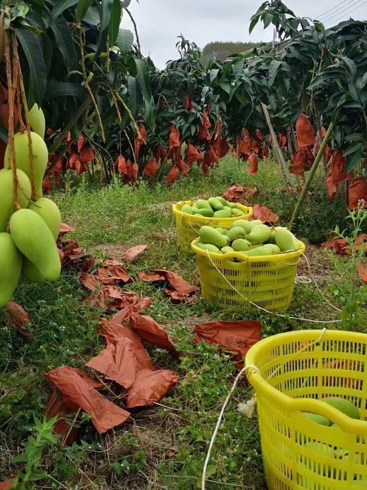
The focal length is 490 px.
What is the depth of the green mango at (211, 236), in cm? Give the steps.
Opposite edges: (198, 232), (228, 241)
Real span ≈ 17.1 cm
Span in the image = √((228 − 198)² + (241 − 232)²) = 31 px
Distance = focal length × real span ÷ span in the image = 490 × 17.1 ÷ 31 = 270.3 cm
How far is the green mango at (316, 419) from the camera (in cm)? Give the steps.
Opposite edges: (303, 414), (332, 424)
Real span ≈ 9.3 cm
Span in the image = √((332 − 303)² + (424 − 414)²) = 31 px
Distance = focal length × real span ÷ span in the image = 490 × 9.3 ÷ 31 = 147.0 cm
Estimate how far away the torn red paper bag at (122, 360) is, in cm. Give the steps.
Opposite edges: (110, 380), (143, 348)
Real span ≈ 17.0 cm
Span in the image = √((143 − 110)² + (380 − 348)²) = 46 px
Distance = focal length × real span ÷ span in the image = 490 × 17.0 ÷ 46 = 181.1 cm
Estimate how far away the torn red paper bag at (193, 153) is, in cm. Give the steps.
Opposite edges: (190, 143), (190, 165)
Real span ≈ 28.1 cm
Span in the image = 165 − 143 = 22 px
Distance = focal length × real span ÷ span in the image = 490 × 28.1 ÷ 22 = 625.9 cm
